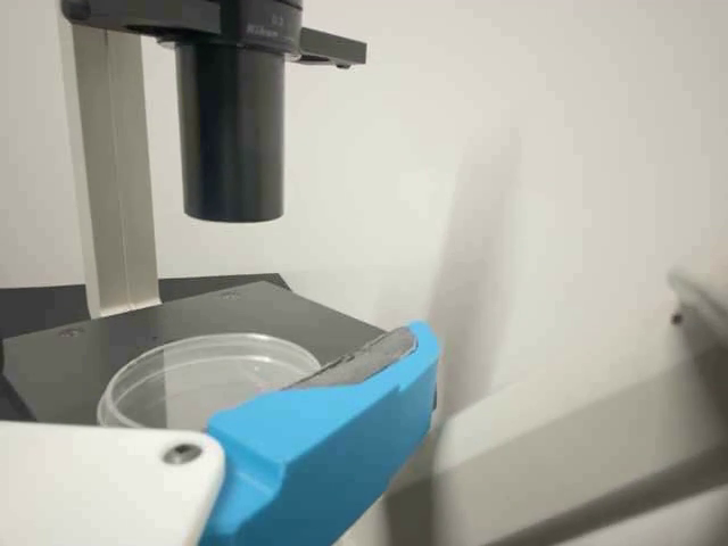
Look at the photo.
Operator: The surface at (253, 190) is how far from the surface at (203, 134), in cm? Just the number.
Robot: 3.1
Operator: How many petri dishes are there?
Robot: There is one petri dish.
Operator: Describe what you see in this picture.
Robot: A blue and white gripper with a grey pad is in front of a microscope that has a clear round dish on its dark stage, with a pale wall behind.
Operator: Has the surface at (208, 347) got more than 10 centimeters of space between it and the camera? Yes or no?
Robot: yes
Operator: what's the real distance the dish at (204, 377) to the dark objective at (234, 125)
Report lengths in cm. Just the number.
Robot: 11.6
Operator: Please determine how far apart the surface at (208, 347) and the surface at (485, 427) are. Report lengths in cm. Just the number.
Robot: 15.1
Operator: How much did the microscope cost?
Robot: The photo can't show what the microscope cost, so I can't tell.
